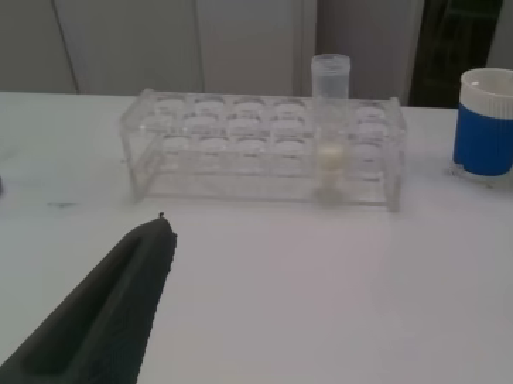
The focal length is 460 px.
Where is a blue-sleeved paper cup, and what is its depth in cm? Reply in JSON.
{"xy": [498, 106], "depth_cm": 40.1}
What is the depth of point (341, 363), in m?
0.284
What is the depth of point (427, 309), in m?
0.321
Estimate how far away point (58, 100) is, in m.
0.582
